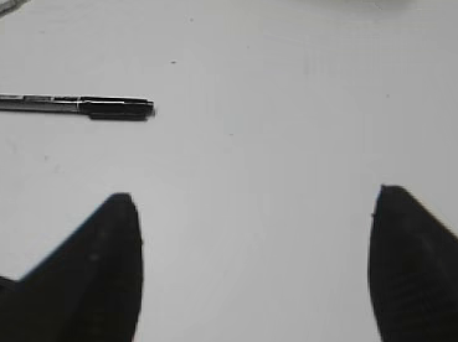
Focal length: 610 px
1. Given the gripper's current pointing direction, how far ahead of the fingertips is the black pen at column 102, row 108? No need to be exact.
27 centimeters
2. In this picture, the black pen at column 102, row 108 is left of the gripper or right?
left
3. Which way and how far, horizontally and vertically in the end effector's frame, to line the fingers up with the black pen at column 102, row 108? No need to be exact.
10 centimeters left, 9 centimeters down
